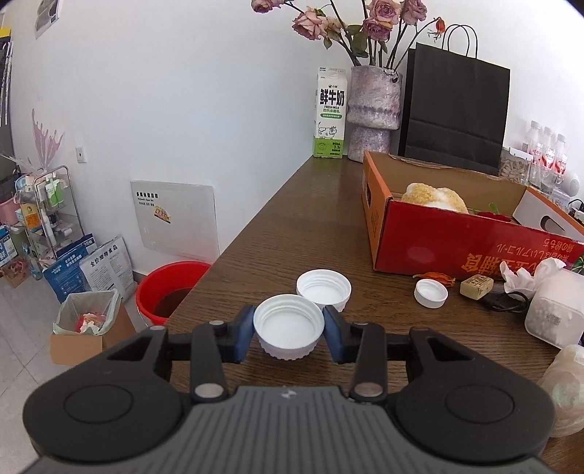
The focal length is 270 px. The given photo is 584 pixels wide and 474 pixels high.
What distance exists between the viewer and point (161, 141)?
2.834ft

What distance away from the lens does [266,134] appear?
0.763 m

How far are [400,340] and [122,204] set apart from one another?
4.212ft

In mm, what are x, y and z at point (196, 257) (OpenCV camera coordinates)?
(-382, 56, 1077)

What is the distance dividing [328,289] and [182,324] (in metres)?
0.111

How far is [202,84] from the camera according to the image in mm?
726

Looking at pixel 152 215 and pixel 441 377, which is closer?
pixel 441 377

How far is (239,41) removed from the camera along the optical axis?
0.632 meters

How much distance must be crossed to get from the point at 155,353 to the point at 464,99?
0.708 m

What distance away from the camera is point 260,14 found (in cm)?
57.5

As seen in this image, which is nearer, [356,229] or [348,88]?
[356,229]

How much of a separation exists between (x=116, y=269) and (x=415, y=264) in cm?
132.5

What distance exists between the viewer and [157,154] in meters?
0.893

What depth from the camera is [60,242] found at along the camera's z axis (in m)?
1.120

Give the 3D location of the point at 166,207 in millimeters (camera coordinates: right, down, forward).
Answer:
(-486, -143, 993)

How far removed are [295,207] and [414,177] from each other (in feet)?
0.669

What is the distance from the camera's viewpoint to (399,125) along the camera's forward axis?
1.892 ft

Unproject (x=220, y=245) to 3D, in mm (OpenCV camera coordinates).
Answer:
(-263, 5, 1016)

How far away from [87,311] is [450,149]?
122.3 centimetres

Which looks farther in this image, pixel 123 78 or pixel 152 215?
pixel 152 215

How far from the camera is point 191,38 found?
25.59 inches

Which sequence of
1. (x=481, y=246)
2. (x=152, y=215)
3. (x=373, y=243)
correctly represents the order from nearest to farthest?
(x=481, y=246)
(x=373, y=243)
(x=152, y=215)

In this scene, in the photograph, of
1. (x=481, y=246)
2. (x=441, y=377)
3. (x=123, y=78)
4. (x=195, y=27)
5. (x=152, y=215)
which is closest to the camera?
(x=441, y=377)
